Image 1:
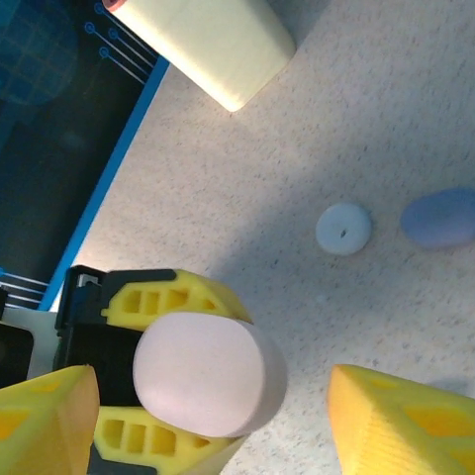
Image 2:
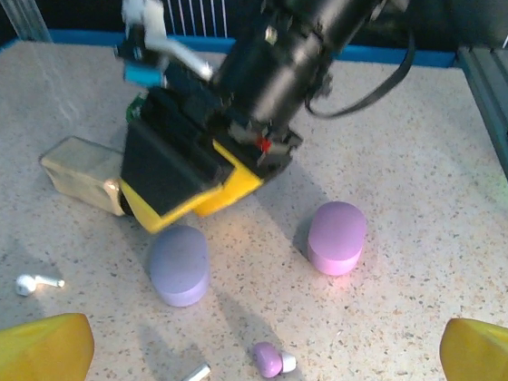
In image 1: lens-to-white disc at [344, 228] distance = 0.342 m
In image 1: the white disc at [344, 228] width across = 0.049 m
